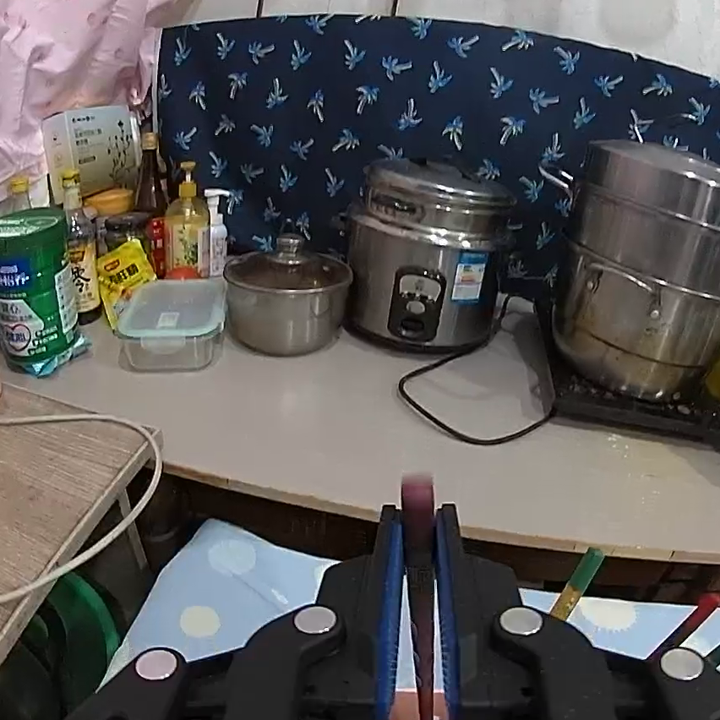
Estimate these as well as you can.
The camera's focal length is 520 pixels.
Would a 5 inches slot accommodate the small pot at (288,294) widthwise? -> nope
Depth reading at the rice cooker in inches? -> about 26.8 inches
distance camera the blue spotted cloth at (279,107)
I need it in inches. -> about 34.4 inches
